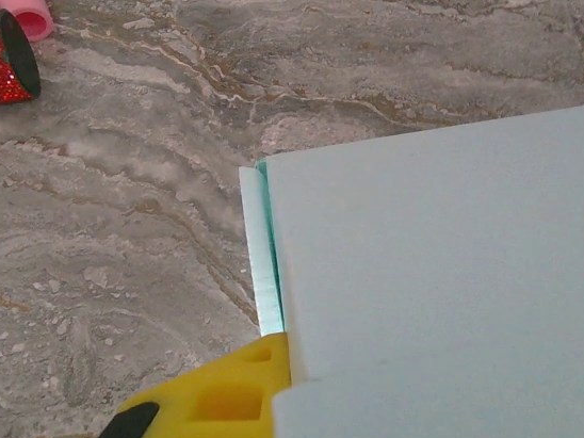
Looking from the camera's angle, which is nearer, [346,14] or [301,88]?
[301,88]

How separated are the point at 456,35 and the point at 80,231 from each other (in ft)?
0.711

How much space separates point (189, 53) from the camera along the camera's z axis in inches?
8.47

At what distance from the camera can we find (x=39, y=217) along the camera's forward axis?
0.561 ft

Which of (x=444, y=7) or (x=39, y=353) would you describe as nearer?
(x=39, y=353)

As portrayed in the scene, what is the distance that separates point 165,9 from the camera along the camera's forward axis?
230 mm

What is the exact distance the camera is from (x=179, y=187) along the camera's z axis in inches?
7.09

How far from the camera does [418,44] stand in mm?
225

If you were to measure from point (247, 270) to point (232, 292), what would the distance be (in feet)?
0.034

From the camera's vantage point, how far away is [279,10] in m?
0.233

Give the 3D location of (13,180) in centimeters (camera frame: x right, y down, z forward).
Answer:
(-12.1, -1.7, 17.8)

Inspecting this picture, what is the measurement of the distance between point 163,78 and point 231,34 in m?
0.046

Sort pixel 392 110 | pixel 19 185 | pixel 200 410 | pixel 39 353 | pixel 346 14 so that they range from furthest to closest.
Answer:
pixel 346 14, pixel 392 110, pixel 19 185, pixel 39 353, pixel 200 410

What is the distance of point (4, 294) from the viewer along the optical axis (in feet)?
0.514

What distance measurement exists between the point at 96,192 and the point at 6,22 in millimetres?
84

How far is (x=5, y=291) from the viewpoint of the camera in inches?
6.19

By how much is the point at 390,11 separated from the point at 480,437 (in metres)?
0.237

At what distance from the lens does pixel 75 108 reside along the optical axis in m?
0.197

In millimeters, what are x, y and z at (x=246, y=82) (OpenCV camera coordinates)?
(-23, -69, 208)

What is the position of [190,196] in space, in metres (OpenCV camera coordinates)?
(-0.043, -0.010, 0.178)

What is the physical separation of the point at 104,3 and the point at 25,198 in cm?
12.6

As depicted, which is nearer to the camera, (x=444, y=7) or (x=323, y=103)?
(x=323, y=103)

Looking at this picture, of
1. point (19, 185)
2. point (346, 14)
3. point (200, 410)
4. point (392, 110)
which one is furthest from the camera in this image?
point (346, 14)
